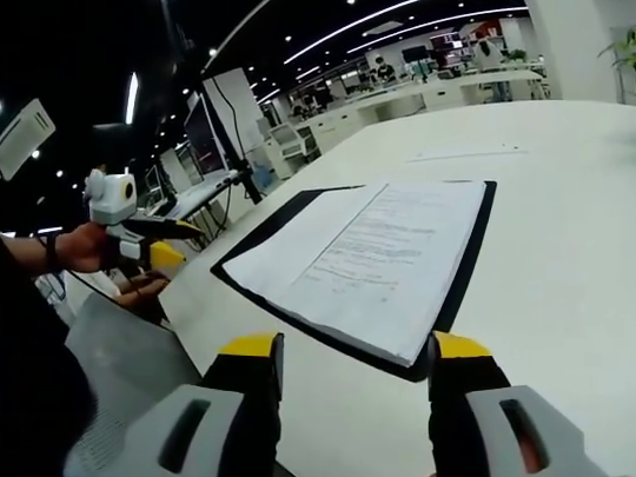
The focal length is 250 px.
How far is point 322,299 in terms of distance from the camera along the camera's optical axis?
0.272 meters

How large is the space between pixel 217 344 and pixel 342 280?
0.194 meters

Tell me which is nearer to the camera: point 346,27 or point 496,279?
point 496,279

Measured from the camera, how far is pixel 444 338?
89 mm

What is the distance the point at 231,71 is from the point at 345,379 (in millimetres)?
5514

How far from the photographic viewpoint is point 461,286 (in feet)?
0.681

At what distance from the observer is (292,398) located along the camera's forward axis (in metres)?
0.193

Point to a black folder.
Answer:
[464, 260]

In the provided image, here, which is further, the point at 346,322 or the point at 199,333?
the point at 199,333

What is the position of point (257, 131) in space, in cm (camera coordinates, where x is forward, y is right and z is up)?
(424.2, -117.2, 196.1)

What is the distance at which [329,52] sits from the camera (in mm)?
4707

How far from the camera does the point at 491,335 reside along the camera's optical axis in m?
0.153

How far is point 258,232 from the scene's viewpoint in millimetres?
565

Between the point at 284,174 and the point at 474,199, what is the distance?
11.793 feet

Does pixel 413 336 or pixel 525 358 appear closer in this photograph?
pixel 525 358

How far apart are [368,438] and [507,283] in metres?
0.182

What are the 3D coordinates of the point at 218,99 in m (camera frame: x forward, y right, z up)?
(3.897, -1.954, 2.550)

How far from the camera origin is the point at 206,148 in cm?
68.2
